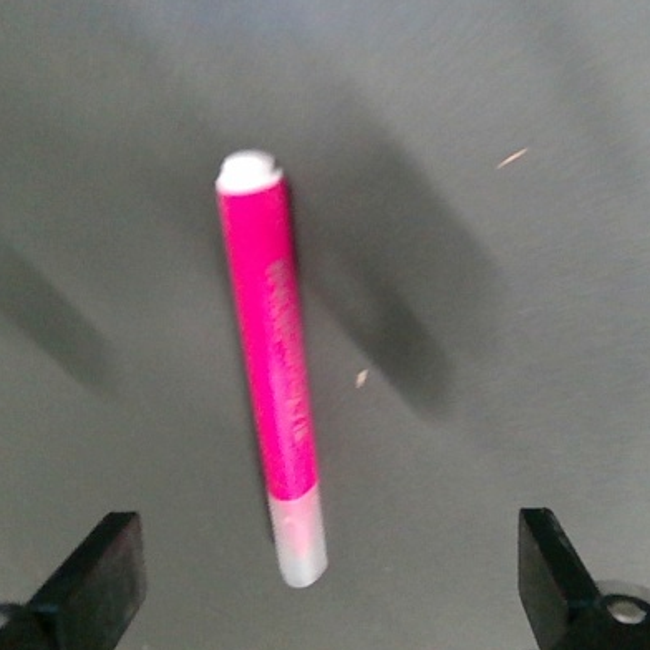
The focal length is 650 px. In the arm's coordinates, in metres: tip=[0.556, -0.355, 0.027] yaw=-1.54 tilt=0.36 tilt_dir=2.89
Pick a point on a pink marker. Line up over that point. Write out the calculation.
Pink marker: pixel (272, 377)
Going straight down, the gripper lands at: (349, 472)
Gap right in the image ≈ -0.017 m
Gap up in the image ≈ 0.041 m
Image right, in the arm's axes = (cos(yaw), sin(yaw)) = (cos(-1.54), sin(-1.54)) = (0.031, -1.000)
Image up, in the arm's axes = (-sin(yaw), cos(yaw)) = (1.000, 0.031)
Move = gap right · image right + gap up · image up = -0.017 · (0.031, -1.000) + 0.041 · (1.000, 0.031) = (0.040, 0.018) m
Goal = tip + move = (0.556, -0.355) + (0.040, 0.018) = (0.596, -0.337) m
Length of the move = √(0.040² + 0.018²) = 0.044 m
Lined up before the move (within 0.02 m)? 0.044 ≥ 0.02, so no
